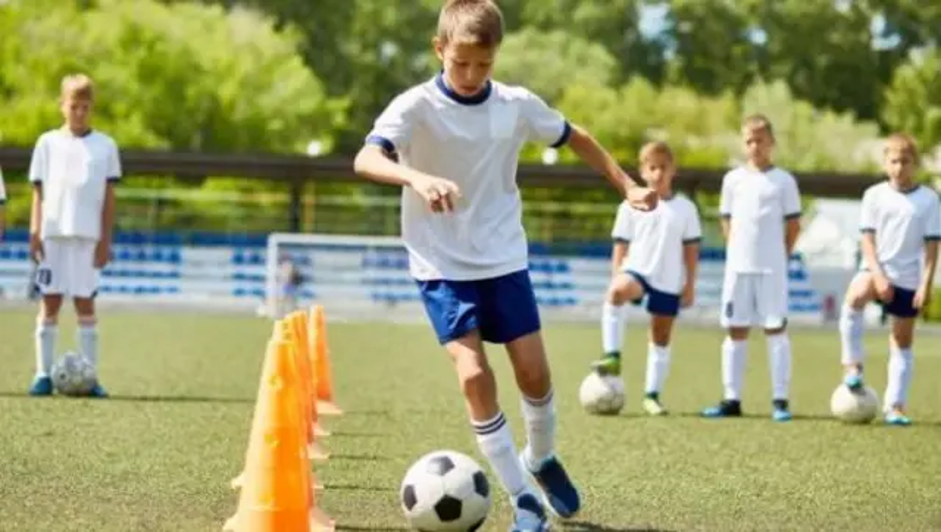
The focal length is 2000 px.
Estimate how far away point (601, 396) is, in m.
13.039
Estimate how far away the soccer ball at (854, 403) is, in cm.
1269.5
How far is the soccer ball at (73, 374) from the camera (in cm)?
1306.2
